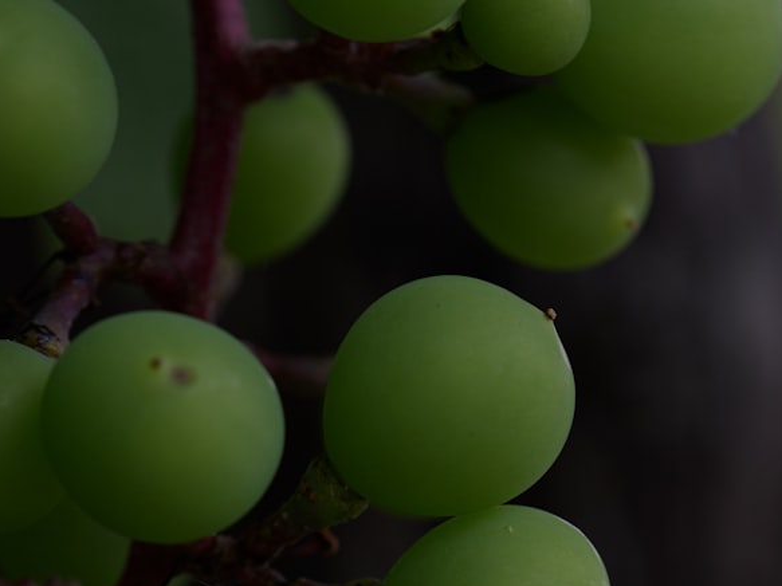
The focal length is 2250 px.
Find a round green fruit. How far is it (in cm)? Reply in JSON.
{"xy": [162, 427], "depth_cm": 12.2}
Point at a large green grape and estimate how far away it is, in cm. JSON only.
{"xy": [447, 397], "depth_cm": 13.2}
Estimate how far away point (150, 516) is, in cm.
12.5
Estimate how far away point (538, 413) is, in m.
0.133
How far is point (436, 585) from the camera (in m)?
0.137
